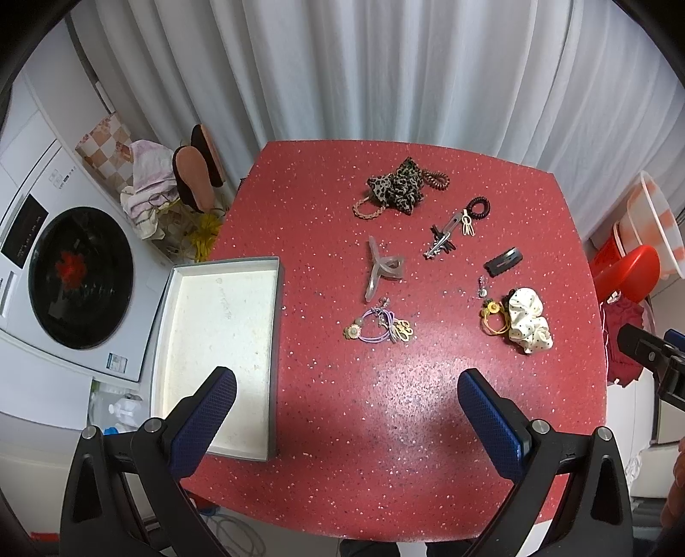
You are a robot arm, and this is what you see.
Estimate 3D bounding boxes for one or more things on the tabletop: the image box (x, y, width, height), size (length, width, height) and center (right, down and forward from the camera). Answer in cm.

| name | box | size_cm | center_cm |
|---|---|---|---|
| white scrunchie | [509, 287, 44, 67] | [8.2, 8.0, 5.0] | [27.1, 5.8, 31.7] |
| clear plastic hair clip | [365, 236, 39, 66] | [9.4, 5.1, 3.0] | [6.2, -1.1, 38.4] |
| leopard print scrunchie | [352, 157, 98, 63] | [21.6, 8.4, 4.4] | [11.4, -16.7, 45.2] |

